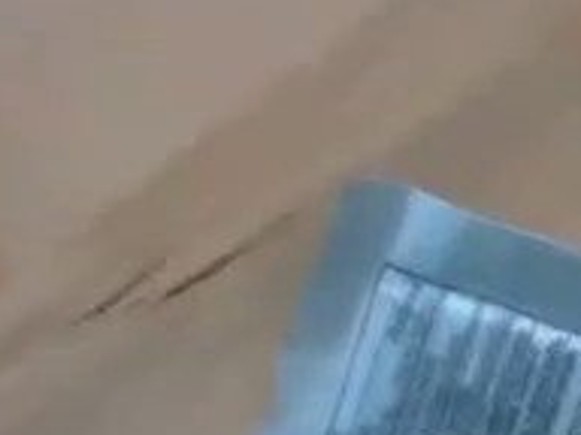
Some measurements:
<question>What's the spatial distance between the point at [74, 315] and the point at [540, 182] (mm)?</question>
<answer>The distance is about 65 millimetres.</answer>
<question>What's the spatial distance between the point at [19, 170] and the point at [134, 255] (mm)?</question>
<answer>The distance is about 20 millimetres.</answer>
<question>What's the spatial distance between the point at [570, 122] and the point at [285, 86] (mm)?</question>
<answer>The distance is about 36 millimetres.</answer>
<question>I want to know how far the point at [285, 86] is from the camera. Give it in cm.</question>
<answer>Roughly 12.7 centimetres from the viewpoint.</answer>
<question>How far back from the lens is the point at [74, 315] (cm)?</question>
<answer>Approximately 13.9 centimetres.</answer>
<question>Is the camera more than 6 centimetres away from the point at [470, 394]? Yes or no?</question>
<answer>yes</answer>
